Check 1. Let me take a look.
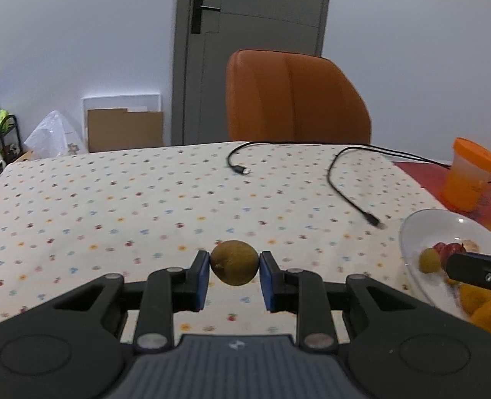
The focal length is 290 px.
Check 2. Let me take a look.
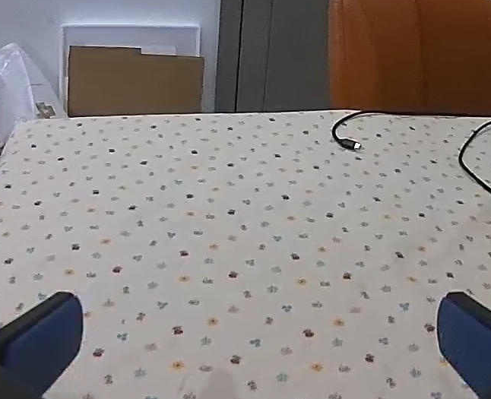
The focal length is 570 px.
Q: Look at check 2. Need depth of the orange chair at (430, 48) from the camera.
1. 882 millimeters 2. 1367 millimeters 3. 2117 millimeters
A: 1
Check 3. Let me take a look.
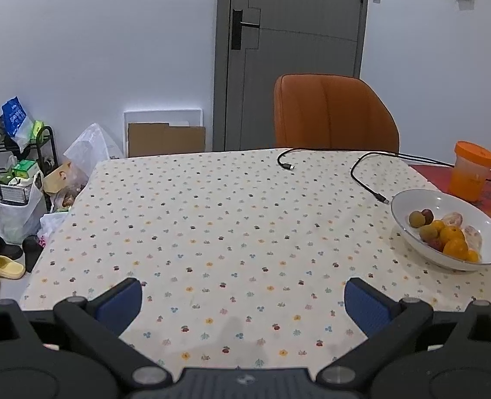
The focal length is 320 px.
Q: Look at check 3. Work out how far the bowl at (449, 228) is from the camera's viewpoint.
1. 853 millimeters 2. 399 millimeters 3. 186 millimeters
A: 2
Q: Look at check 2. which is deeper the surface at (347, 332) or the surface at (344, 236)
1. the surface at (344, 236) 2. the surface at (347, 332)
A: 1
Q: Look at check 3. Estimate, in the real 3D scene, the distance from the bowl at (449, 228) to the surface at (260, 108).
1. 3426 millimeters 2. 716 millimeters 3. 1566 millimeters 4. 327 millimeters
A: 3
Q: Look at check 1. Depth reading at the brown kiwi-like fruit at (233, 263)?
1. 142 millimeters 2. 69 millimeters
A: 1
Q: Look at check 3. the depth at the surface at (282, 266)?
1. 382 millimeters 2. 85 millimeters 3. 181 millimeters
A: 1
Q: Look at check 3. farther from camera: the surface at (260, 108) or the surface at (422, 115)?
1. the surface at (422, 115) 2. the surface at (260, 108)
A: 2
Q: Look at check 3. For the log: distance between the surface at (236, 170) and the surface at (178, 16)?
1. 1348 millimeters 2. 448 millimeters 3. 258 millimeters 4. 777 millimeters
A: 1
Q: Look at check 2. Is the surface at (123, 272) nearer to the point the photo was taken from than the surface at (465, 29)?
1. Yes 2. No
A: 1
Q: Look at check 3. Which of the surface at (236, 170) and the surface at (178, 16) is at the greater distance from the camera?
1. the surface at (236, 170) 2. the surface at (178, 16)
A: 2
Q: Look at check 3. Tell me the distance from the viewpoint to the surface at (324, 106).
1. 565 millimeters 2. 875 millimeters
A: 2
